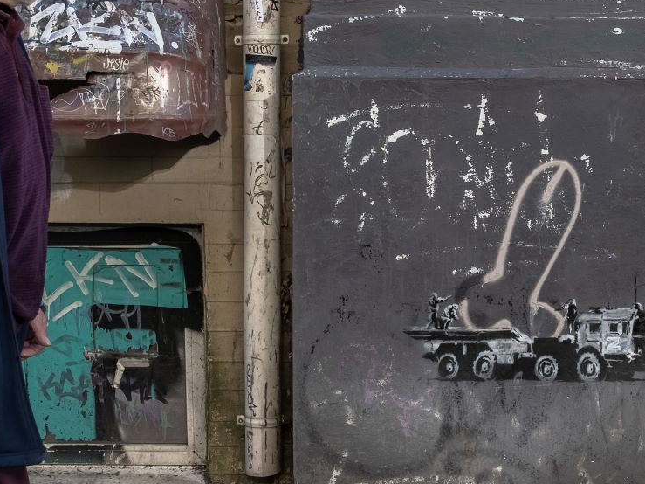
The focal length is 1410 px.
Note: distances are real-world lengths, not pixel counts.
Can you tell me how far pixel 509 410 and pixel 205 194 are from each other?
1.48m

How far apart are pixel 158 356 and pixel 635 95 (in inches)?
86.0

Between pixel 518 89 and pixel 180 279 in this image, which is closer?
pixel 518 89

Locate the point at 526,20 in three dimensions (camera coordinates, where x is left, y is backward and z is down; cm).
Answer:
(-71, -486, -76)

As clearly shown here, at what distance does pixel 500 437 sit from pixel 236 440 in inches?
47.5

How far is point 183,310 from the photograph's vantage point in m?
5.66

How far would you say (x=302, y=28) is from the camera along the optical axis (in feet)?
17.5

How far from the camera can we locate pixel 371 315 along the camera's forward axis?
194 inches

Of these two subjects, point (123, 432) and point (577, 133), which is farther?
point (123, 432)

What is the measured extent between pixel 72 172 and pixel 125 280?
0.48 m

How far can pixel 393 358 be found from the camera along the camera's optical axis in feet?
16.1

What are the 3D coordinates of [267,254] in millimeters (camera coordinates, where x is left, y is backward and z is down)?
(204, -5372, 49)

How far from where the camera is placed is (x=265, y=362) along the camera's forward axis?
17.8 ft

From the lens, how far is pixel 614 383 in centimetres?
484

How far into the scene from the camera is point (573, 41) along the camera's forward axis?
4.84 m

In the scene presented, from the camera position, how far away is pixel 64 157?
549cm

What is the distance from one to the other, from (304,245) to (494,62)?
912 mm

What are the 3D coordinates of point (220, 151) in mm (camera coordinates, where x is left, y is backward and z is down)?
(386, -5484, -344)

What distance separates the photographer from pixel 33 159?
3375 millimetres

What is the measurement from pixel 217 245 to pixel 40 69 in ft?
3.25

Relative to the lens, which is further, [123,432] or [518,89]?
[123,432]
